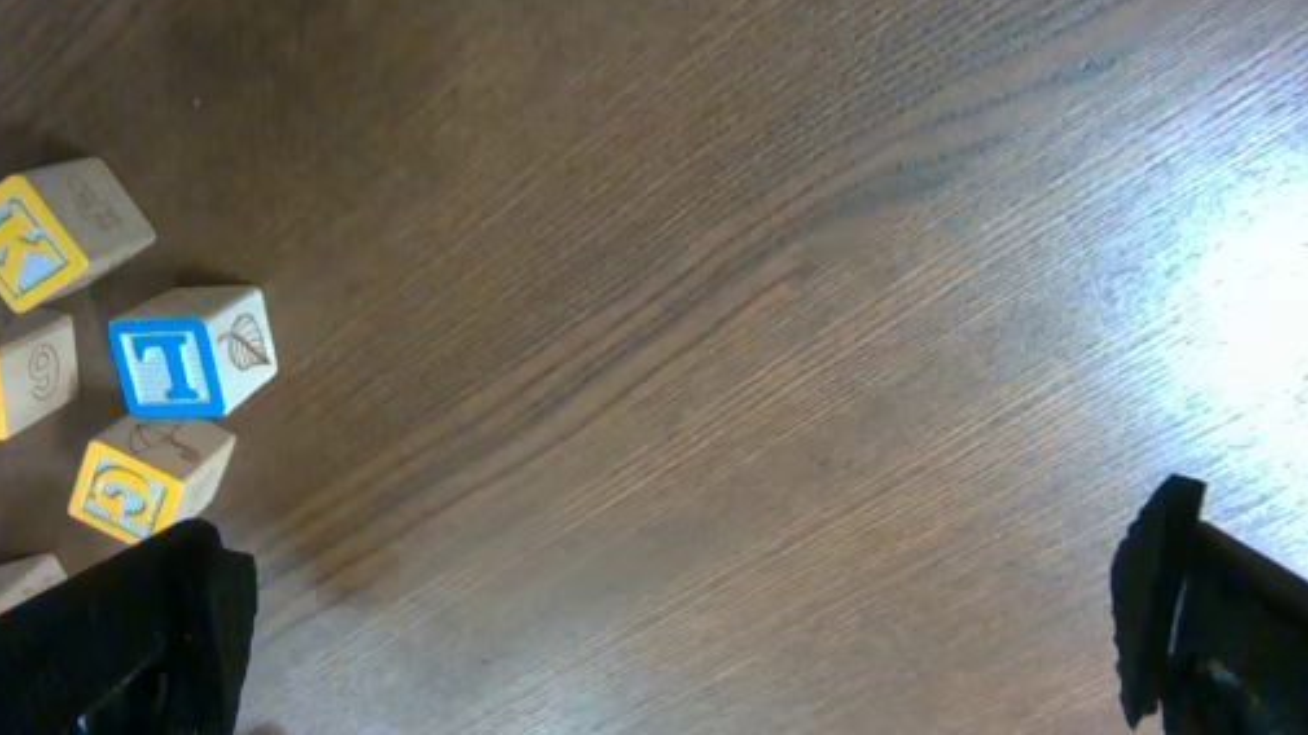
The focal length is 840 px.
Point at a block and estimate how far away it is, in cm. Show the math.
Position in the image: (53, 229)
Edges: (14, 176), (86, 284)
Size in the image = √((86 − 14)² + (284 − 176)²) = 130 px
Real size ≈ 3.3 cm
Distance from the camera = focal length × real size ÷ size in the image = 840 × 3.3 ÷ 130 = 21.3 cm
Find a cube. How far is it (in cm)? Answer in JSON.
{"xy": [195, 358], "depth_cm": 23.3}
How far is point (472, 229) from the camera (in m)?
0.248
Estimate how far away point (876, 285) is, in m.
0.243
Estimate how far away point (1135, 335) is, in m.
0.242
